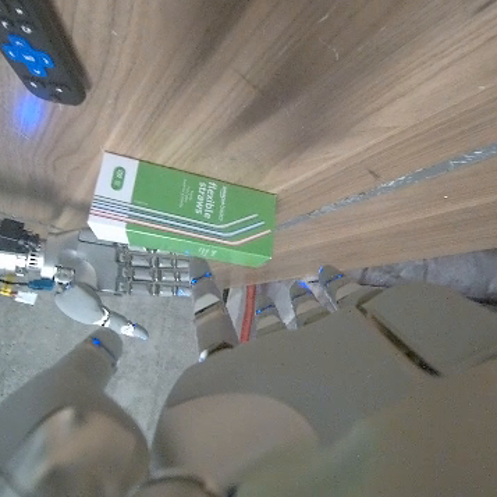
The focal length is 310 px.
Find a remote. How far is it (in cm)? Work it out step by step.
Pixel: (28, 46)
Edges: (7, 59), (60, 21)
Apparent size = sqrt((60 - 7)^2 + (59 - 21)^2) = 65 px
Real size ≈ 4.1 cm
Depth = focal length * real size / apparent size = 310 * 4.1 / 65 = 19.6 cm
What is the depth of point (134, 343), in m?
0.890
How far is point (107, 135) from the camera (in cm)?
30.3
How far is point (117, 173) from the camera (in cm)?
32.6
